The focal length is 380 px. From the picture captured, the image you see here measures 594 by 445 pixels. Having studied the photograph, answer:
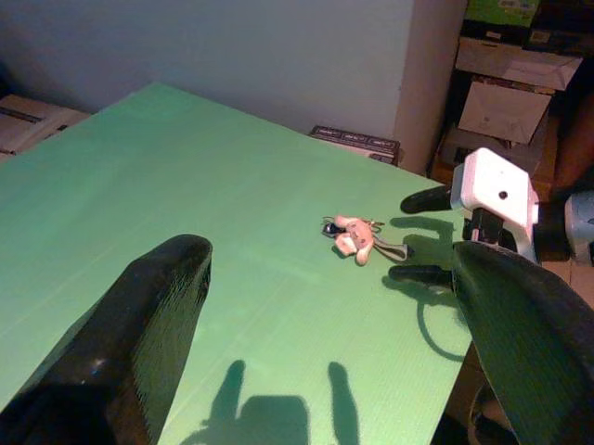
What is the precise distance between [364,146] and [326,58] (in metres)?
0.123

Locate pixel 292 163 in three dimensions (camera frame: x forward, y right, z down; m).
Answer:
(0.488, -0.007, -0.078)

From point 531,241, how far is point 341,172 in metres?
0.240

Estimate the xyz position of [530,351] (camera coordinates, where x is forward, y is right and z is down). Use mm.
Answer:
(69, 43, 24)

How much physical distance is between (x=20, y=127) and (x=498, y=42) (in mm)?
999

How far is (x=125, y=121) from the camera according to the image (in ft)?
1.843

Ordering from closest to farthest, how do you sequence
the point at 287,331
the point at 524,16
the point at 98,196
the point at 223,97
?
the point at 287,331 → the point at 98,196 → the point at 223,97 → the point at 524,16

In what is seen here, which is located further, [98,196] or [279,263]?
[98,196]

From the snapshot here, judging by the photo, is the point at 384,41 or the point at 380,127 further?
the point at 380,127

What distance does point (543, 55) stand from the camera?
782mm

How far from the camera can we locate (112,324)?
61mm

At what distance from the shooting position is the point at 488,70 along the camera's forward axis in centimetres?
84.2

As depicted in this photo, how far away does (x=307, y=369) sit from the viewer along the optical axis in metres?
0.314

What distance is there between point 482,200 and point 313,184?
0.226 metres

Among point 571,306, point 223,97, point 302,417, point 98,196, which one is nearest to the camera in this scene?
point 571,306

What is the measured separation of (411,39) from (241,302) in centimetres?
34.3

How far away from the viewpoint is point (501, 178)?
27.7cm

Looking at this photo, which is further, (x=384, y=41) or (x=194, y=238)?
(x=384, y=41)

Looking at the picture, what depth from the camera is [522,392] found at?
0.072 m

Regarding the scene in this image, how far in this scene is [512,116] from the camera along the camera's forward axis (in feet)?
2.918

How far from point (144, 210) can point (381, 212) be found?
275 millimetres

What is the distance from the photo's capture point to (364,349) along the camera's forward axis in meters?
0.324

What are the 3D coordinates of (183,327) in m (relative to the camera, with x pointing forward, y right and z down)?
(0.084, -0.026, 0.023)
